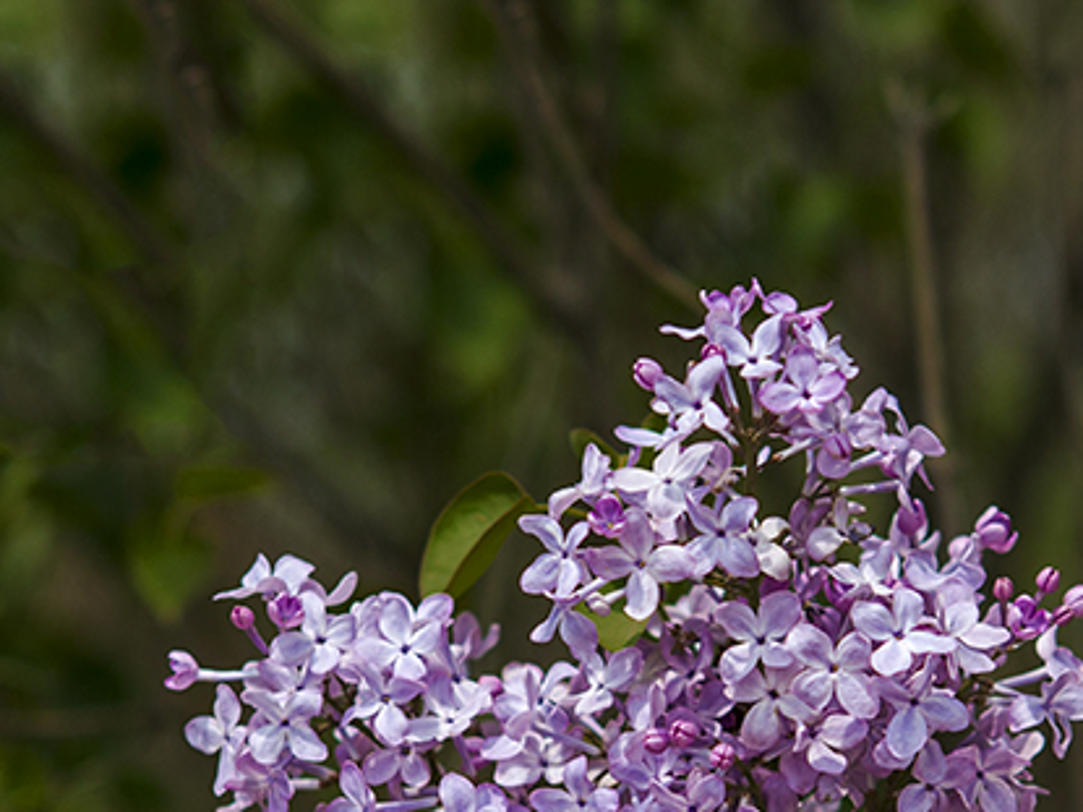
Prompt: Would you say the thin twig at pixel x=925, y=275 or the purple lilac flower at pixel x=700, y=802 is farther from the camera?
A) the purple lilac flower
B) the thin twig
Response: B

